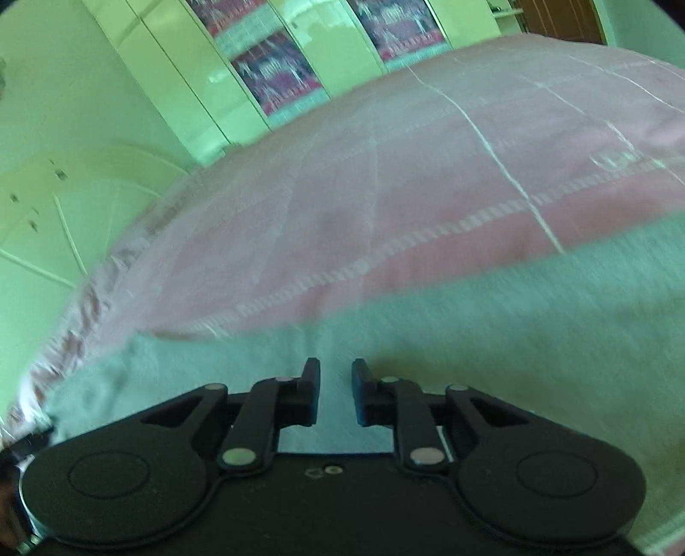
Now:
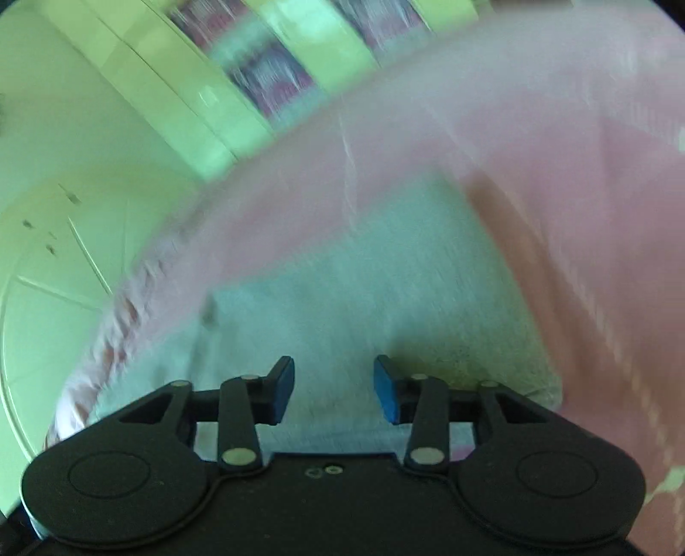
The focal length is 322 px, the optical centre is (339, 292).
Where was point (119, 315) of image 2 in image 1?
[83, 305]
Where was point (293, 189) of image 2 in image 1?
[238, 222]
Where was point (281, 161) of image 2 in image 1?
[249, 177]
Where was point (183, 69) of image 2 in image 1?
[191, 52]
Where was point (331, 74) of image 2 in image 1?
[337, 76]
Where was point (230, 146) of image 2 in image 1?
[228, 135]
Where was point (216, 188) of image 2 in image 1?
[199, 182]
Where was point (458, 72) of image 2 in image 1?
[435, 113]
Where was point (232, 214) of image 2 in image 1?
[192, 228]
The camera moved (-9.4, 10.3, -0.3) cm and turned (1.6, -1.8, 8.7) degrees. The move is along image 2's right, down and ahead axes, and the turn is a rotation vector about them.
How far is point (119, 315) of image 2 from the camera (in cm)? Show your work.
Match in image 1: (83, 305)
Lens distortion: too large to triangulate
Estimated depth ~ 73.5 cm
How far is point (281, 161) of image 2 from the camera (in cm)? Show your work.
Match in image 1: (249, 177)
Lens distortion: too large to triangulate
Estimated depth ~ 77.2 cm
